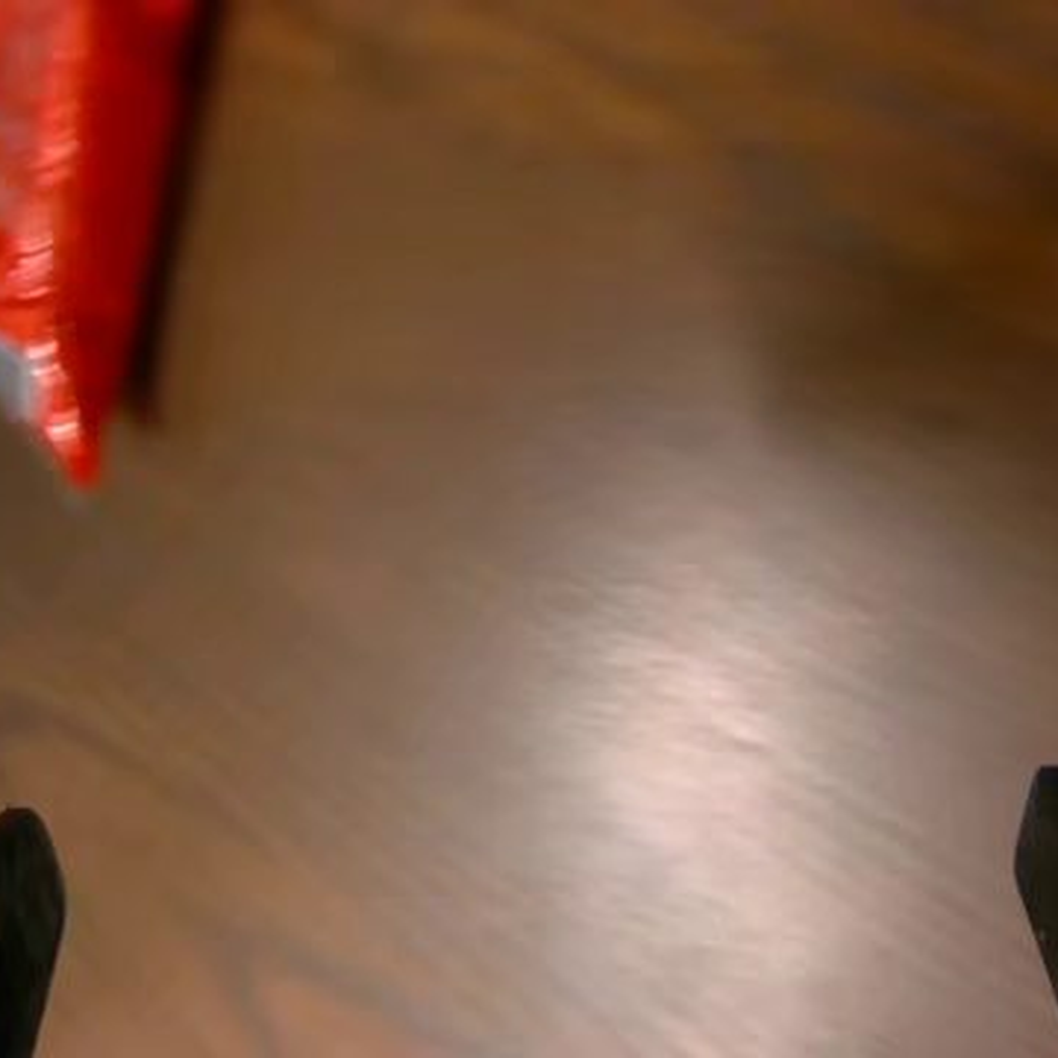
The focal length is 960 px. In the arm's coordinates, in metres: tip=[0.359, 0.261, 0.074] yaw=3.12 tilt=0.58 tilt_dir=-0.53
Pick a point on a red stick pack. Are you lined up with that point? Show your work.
Red stick pack: at (10, 98)
Where the gripper would land: (753, 659)
Gap right in the picture: about -0.145 m
Gap up in the picture: about 0.104 m
Picture right, in the arm's axes = (cos(yaw), sin(yaw)) = (cos(3.12), sin(3.12)) = (-1.000, 0.022)
Picture up, in the arm's axes = (-sin(yaw), cos(yaw)) = (-0.022, -1.000)
Move = gap right * picture right + gap up * picture up = -0.145 * (-1.000, 0.022) + 0.104 * (-0.022, -1.000) = (0.143, -0.107) m
Goal = tip + move = (0.359, 0.261) + (0.143, -0.107) = (0.502, 0.154) m
Distance to move = sqrt(0.143^2 + (-0.107)^2) = 0.179 m
Lined up (within 0.02 m)? 0.179 >= 0.02, so no
